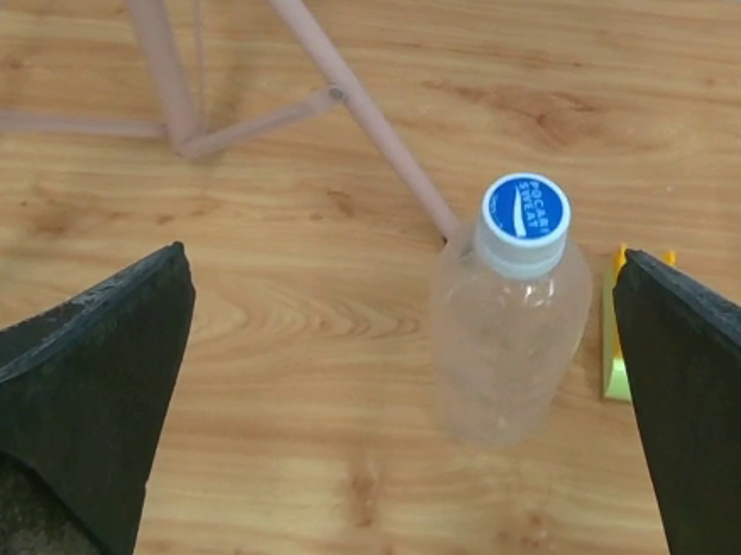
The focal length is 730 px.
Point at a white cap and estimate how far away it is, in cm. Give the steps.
Position in the image: (525, 222)
Edges: (513, 278), (531, 175)
Size in pixels = sqrt((531 - 513)^2 + (278 - 175)^2) = 105 px
True size ≈ 3.5 cm
Distance = focal length * true size / size in pixels = 730 * 3.5 / 105 = 24.3 cm
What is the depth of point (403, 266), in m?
0.460
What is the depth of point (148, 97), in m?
0.522
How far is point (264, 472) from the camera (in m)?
0.387
